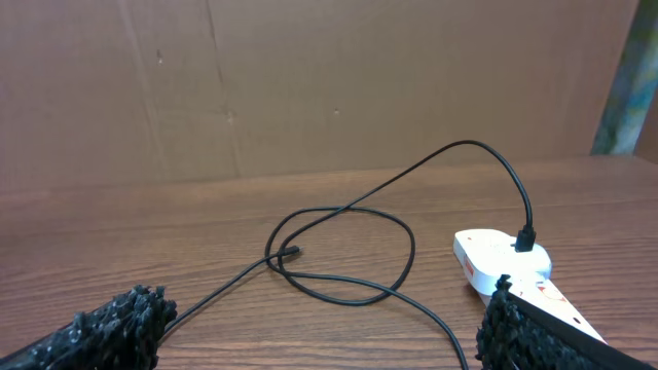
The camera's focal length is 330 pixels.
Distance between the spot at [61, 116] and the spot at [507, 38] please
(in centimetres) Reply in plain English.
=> In the real scene, the spot at [61, 116] and the spot at [507, 38] are separated by 78.8 cm, point to point.
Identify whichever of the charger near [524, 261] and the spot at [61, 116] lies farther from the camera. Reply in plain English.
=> Between the charger near [524, 261] and the spot at [61, 116], the one lying at greater depth is the spot at [61, 116].
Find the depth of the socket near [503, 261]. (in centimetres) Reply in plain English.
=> The camera is separated from the socket near [503, 261] by 29.5 cm.
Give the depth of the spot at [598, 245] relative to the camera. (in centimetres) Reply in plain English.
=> From the lens, the spot at [598, 245] is about 38.5 cm away.
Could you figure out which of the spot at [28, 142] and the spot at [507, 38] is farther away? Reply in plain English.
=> Out of the spot at [28, 142] and the spot at [507, 38], the one further from the camera is the spot at [28, 142].
